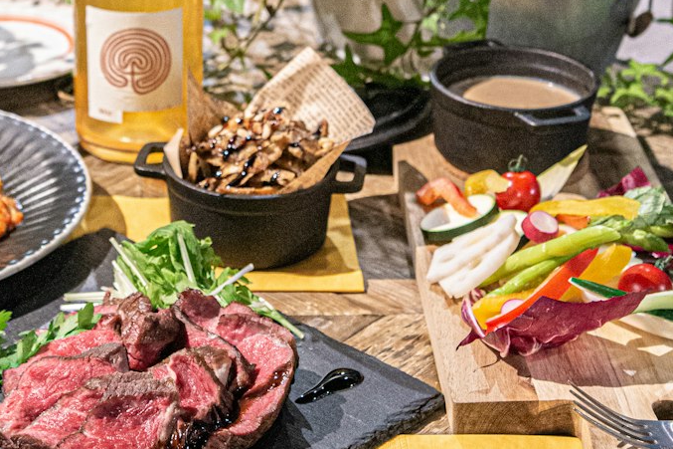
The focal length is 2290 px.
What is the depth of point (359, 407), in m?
1.173
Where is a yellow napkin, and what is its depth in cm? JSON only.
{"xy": [292, 277], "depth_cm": 129.3}
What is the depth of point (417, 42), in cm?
145.8
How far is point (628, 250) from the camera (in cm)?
120.3
